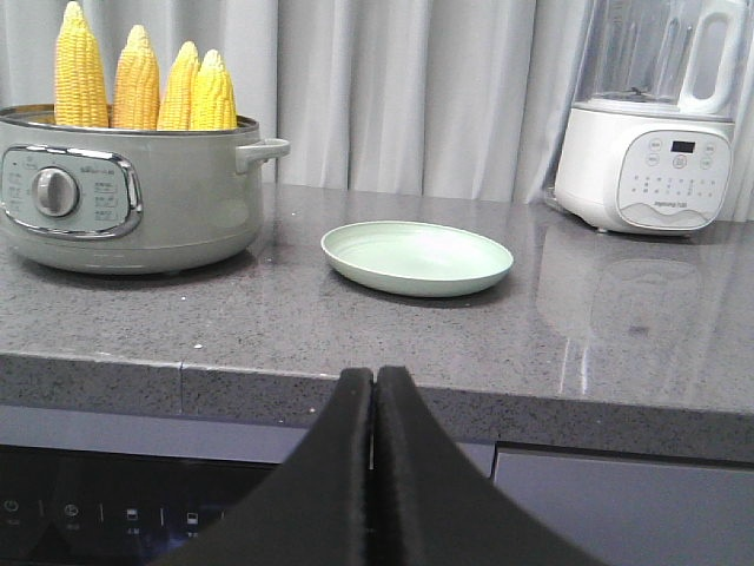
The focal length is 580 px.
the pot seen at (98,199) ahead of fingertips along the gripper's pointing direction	14.5 inches.
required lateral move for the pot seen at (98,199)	Left.
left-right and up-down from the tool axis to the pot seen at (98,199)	Left by 8.8 inches; down by 2.1 inches.
